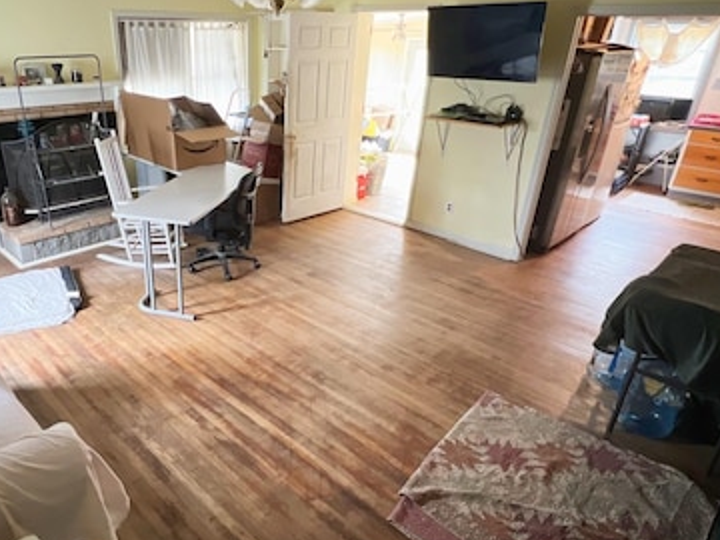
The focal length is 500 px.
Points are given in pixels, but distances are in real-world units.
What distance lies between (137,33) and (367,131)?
356 centimetres

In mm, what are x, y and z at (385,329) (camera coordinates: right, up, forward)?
(126, -403, 3474)

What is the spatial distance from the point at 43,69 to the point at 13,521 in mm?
3928

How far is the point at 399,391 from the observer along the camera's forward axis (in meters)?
2.88

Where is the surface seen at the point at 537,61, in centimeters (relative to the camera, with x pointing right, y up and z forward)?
(119, 149, 391)

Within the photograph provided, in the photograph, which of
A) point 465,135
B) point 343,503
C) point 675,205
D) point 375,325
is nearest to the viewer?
point 343,503

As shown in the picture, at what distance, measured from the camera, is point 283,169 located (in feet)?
16.1

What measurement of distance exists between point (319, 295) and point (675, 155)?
540cm

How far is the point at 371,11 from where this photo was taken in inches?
188

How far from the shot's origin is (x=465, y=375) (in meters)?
3.09

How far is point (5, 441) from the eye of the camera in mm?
1584

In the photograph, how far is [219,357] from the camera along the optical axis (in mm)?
2954

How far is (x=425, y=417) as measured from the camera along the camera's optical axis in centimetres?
271

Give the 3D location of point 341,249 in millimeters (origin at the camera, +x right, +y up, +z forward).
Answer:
(-226, 191, 4649)

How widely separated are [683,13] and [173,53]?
159 inches

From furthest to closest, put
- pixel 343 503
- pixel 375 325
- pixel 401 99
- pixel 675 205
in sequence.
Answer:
pixel 401 99
pixel 675 205
pixel 375 325
pixel 343 503

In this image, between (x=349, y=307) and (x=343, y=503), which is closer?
(x=343, y=503)

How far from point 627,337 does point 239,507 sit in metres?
1.85

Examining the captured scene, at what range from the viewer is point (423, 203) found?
5.07 m

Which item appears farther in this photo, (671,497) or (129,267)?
(129,267)

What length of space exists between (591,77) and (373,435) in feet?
11.2

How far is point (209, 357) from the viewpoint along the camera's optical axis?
294cm

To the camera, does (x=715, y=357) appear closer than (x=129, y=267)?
Yes
